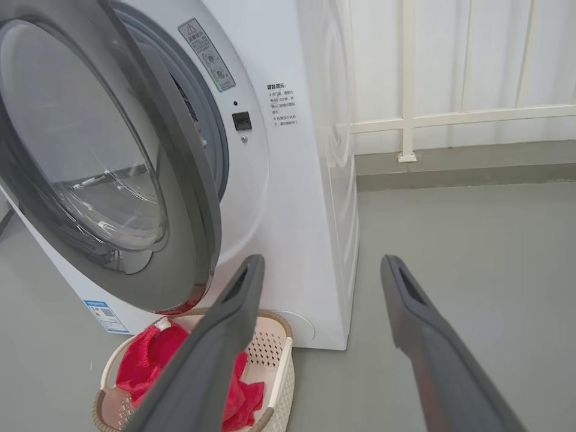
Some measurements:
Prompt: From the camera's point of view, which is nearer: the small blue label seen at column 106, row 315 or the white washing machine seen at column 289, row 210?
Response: The white washing machine.

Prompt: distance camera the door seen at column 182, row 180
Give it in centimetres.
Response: 28.2 centimetres.

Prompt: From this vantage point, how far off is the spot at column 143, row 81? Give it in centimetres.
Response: 25.0 centimetres.

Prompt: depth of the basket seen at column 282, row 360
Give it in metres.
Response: 0.422 metres.

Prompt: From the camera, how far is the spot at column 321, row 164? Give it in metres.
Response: 0.396 metres.

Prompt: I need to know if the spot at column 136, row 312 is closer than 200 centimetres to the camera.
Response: Yes.

